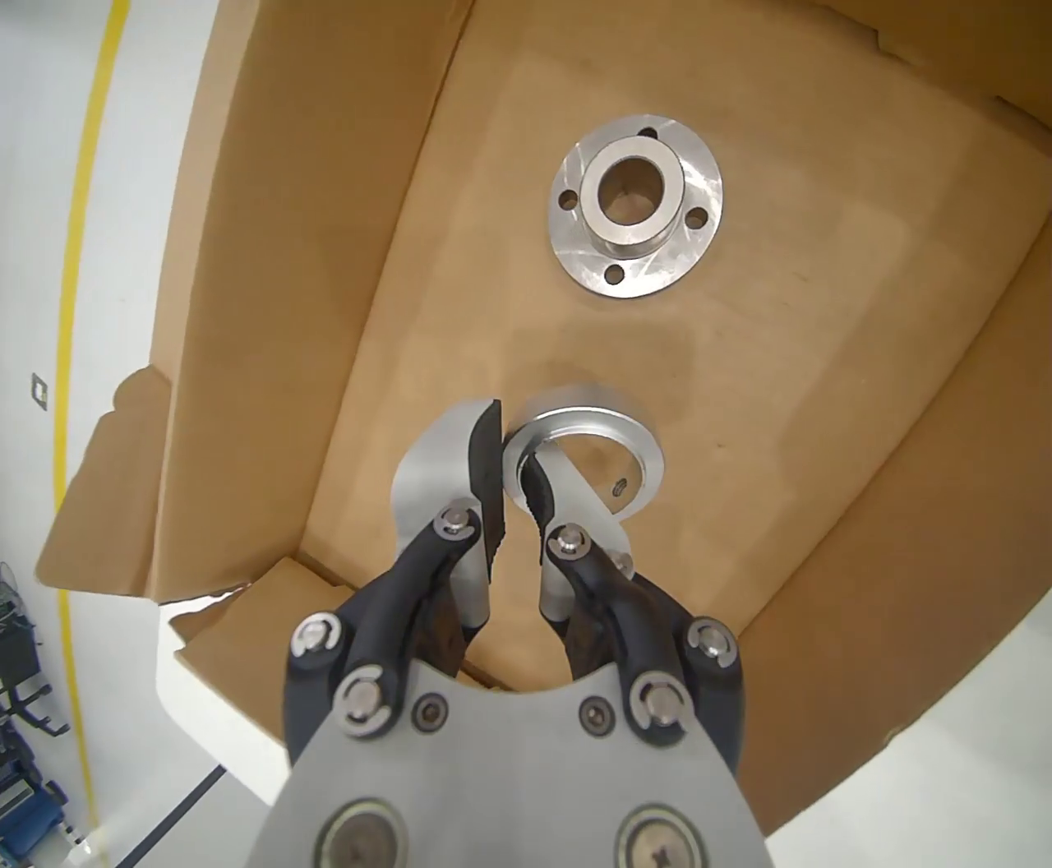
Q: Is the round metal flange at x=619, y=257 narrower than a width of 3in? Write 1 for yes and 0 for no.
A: 1
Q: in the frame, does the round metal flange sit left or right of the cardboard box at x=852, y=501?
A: left
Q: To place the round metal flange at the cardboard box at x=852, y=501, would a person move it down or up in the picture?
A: down
